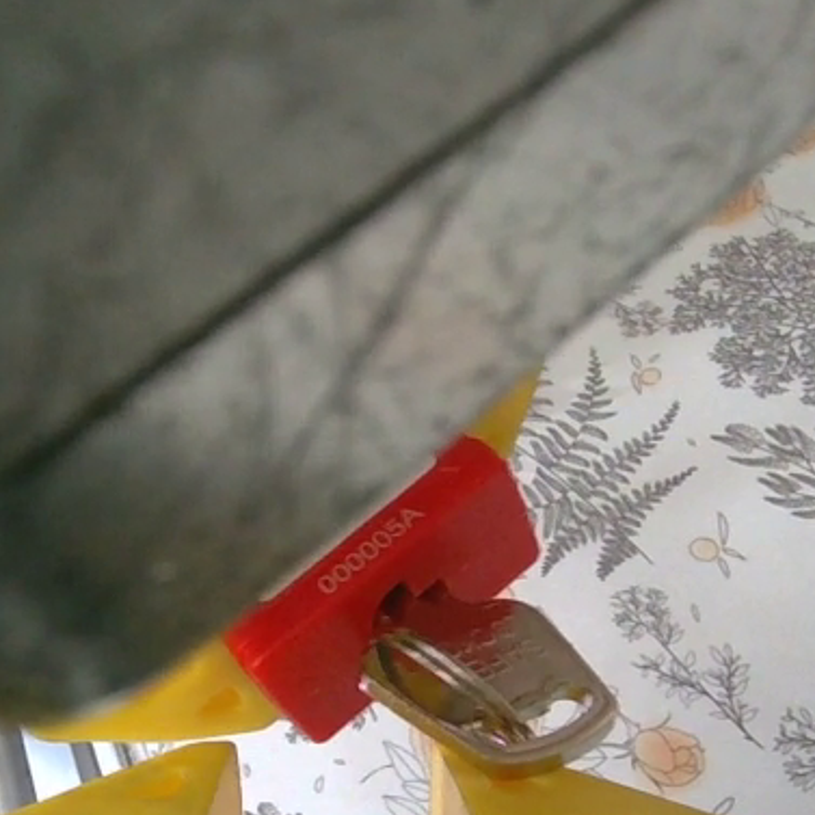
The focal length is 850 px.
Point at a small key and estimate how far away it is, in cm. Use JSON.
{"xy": [472, 673], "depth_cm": 8.8}
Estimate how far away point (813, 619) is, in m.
0.24
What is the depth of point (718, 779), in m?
0.23
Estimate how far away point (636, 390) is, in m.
0.31
